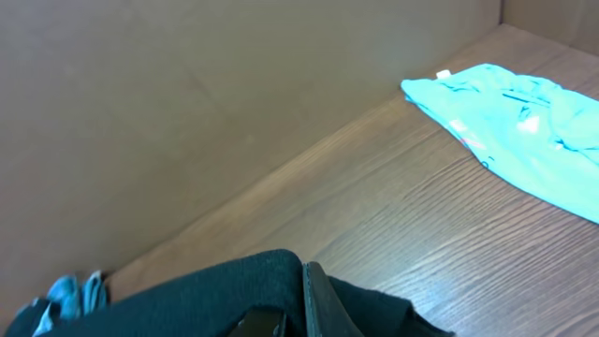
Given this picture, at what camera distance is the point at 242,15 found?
517 mm

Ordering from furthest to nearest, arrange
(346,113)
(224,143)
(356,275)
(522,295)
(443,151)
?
1. (346,113)
2. (224,143)
3. (443,151)
4. (356,275)
5. (522,295)

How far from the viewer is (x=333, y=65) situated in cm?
64.9

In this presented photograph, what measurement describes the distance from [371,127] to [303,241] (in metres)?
0.307

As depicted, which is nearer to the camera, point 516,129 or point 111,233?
point 516,129

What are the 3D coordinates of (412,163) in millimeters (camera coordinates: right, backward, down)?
(234, -615, -8)

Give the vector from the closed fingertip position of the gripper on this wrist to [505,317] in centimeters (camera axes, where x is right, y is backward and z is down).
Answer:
(29.2, -32.5, 17.5)

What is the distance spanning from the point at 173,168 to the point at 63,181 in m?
0.205

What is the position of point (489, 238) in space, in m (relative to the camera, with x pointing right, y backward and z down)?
(0.308, -0.481, 0.114)

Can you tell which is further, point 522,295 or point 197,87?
point 197,87

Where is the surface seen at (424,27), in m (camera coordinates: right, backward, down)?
(0.285, -0.673, -0.311)

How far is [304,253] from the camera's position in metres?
0.610

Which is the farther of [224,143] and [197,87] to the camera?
[224,143]

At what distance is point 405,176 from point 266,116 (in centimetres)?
32.0

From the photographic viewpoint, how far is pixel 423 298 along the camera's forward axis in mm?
476

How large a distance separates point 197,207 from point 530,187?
700 millimetres

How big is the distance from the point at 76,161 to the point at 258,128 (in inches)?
14.25

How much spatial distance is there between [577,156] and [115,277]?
1.043 m

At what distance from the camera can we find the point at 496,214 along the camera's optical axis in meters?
0.495

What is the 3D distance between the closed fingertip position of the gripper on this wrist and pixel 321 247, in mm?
523

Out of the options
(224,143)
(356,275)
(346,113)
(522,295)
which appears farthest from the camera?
(346,113)

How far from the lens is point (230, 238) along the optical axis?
71.5cm

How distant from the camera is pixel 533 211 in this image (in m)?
0.475

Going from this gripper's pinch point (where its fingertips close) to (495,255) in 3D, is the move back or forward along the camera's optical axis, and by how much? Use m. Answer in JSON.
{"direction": "forward", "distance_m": 0.371}

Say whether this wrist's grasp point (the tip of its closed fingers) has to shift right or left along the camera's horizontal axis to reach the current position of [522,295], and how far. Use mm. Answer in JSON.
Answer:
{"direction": "right", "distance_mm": 319}

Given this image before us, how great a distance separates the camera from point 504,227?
0.481 meters

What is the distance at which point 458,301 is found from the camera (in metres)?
0.454
